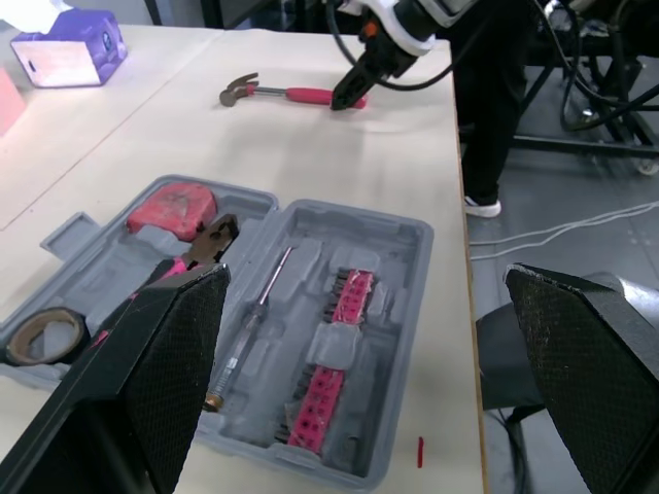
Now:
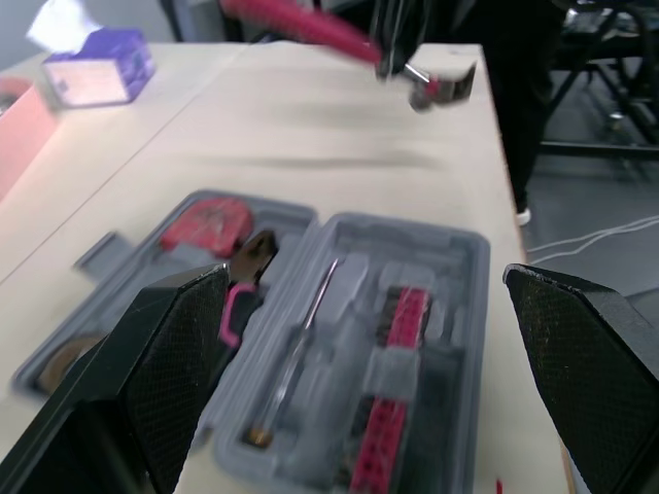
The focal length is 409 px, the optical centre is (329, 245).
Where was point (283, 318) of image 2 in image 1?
[238, 296]
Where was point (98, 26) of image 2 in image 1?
[69, 6]
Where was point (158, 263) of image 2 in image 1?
[124, 244]
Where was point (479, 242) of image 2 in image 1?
[424, 229]
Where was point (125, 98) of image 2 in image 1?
[96, 80]
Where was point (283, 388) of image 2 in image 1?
[235, 358]
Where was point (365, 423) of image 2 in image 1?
[306, 389]
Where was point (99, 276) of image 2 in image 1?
[65, 255]
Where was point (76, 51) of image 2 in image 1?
[46, 31]
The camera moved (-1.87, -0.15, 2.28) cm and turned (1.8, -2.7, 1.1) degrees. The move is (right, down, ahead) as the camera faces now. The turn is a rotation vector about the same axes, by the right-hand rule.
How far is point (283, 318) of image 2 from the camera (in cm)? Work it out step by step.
Same point in image 1: (238, 296)
Lens distortion: small
With the camera's turn undone = (238, 296) rotated by (-1.8, 2.7, -1.1) degrees = (259, 310)
Shift in x = 259 − 283 = -24 px
Pixels from centre = 259 − 329 = -70 px
Depth = (focal length × move right − pixels from centre × move ahead) ÷ shift = (409 × (-1.87) − (-70) × 2.28) ÷ (-24) = (-764.83 − (-159.6)) ÷ (-24) = -605.23 ÷ (-24) = 25.2 cm
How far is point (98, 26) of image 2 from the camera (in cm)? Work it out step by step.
Same point in image 1: (69, 6)
Lens distortion: small
With the camera's turn undone = (69, 6) rotated by (-1.8, 2.7, -1.1) degrees = (95, 34)
Shift in y = 34 − 26 = 8 px, too small to triangulate
Depth by eye ≈ 56.5 cm
